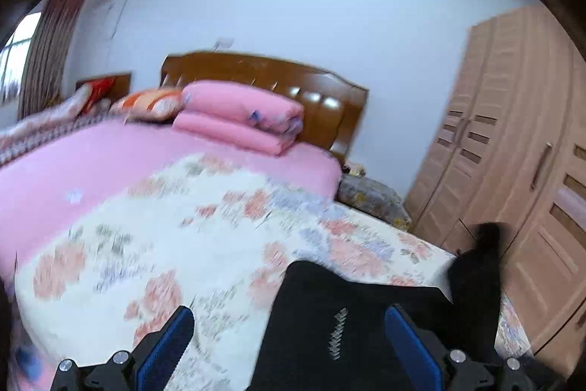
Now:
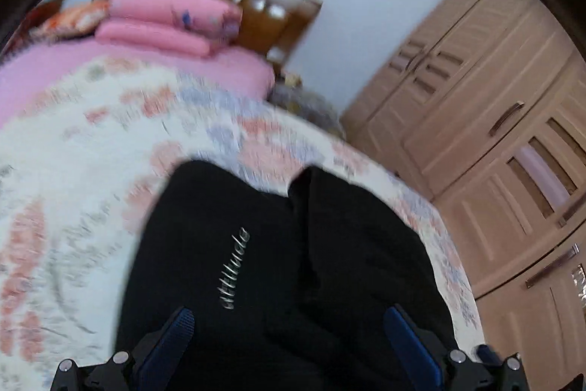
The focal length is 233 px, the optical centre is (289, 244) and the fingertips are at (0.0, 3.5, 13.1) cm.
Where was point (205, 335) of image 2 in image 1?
[320, 377]
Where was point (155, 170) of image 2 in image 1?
[267, 264]
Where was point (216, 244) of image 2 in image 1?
[324, 320]
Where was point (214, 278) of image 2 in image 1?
[325, 342]
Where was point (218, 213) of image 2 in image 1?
[323, 299]
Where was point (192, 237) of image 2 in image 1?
[307, 315]
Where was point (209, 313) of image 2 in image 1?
[323, 363]
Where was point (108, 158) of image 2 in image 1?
[226, 250]
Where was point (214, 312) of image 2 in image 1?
[327, 362]
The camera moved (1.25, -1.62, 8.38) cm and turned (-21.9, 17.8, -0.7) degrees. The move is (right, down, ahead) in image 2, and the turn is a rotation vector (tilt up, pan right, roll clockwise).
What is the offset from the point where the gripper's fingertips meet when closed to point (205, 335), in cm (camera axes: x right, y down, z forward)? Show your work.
Match in image 1: (320, 377)
Lens distortion: too large to triangulate
Depth by eye ≈ 13.8 cm
Right of the camera ≈ -5.6 cm
Down from the camera ≈ 6.0 cm
Offset = (right, down, depth) - fingertips = (-5.6, 6.0, 13.8) - (0.0, 3.5, 13.1) = (-5.6, 2.5, 0.7) cm
Would closing now pinch that exact spot? no
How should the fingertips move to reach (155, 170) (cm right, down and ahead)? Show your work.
Match in image 1: (267, 264)
Lens distortion: too large to triangulate
Depth by eye ≈ 20.6 cm
Right of the camera ≈ -14.1 cm
Down from the camera ≈ -7.7 cm
Offset = (right, down, depth) - fingertips = (-14.1, -7.7, 20.6) - (0.0, 3.5, 13.1) = (-14.1, -11.2, 7.5) cm
Would closing now pinch that exact spot? no
